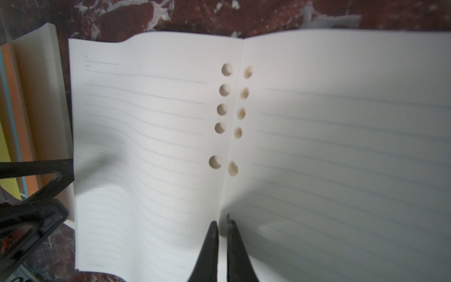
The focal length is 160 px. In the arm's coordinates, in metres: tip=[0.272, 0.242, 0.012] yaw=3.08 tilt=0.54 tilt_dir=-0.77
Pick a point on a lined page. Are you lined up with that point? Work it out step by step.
Lined page: pixel (337, 196)
Spot straight below the gripper: (223, 227)
Offset right in the picture ≈ 0.055 m
Offset up in the picture ≈ 0.029 m
Picture right, in the arm's axes = (cos(yaw), sin(yaw)) = (cos(3.08), sin(3.08)) = (-0.998, 0.062)
Picture up, in the arm's axes = (-sin(yaw), cos(yaw)) = (-0.062, -0.998)
Move = offset right * picture right + offset up * picture up = 0.055 * (-0.998, 0.062) + 0.029 * (-0.062, -0.998) = (-0.057, -0.026) m
New position = tip + move = (0.272, 0.242) + (-0.057, -0.026) = (0.215, 0.216) m
Length of the move = sqrt((-0.057)^2 + (-0.026)^2) = 0.063 m
Lined up (within 0.02 m)? 0.063 >= 0.02, so no
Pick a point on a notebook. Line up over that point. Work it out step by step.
Notebook: pixel (292, 130)
Spot straight below the gripper: (223, 227)
Offset right in the picture ≈ 0.036 m
Offset up in the picture ≈ 0.056 m
Picture right, in the arm's axes = (cos(yaw), sin(yaw)) = (cos(3.08), sin(3.08)) = (-0.998, 0.062)
Picture up, in the arm's axes = (-sin(yaw), cos(yaw)) = (-0.062, -0.998)
Move = offset right * picture right + offset up * picture up = 0.036 * (-0.998, 0.062) + 0.056 * (-0.062, -0.998) = (-0.039, -0.054) m
New position = tip + move = (0.272, 0.242) + (-0.039, -0.054) = (0.233, 0.188) m
Length of the move = sqrt((-0.039)^2 + (-0.054)^2) = 0.067 m
Already lined up (within 0.02 m)? 0.067 >= 0.02, so no
